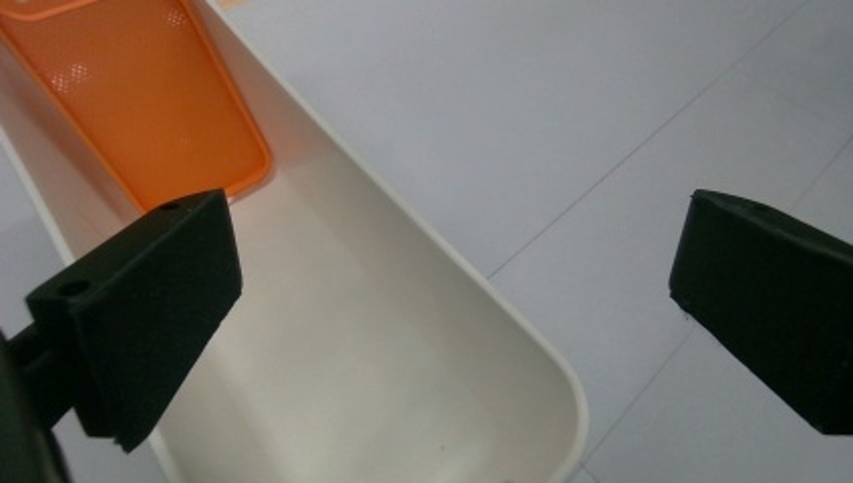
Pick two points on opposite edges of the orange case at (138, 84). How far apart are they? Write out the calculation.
Actual size ~ 7.8 cm
Edge pixels: (78, 132), (207, 32)
Size in the image = sqrt((207 - 78)**2 + (132 - 32)**2) = 163 px
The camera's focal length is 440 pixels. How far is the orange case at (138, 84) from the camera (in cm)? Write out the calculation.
Distance from the camera = focal length * actual size / size in the image = 440 * 7.8 / 163 = 21.1 cm
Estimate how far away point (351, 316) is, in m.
0.222
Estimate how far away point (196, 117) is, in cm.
23.0
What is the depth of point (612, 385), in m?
0.212
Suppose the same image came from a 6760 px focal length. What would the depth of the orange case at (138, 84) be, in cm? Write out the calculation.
Distance from the camera = focal length * actual size / size in the image = 6760 * 7.8 / 163 = 323.5 cm
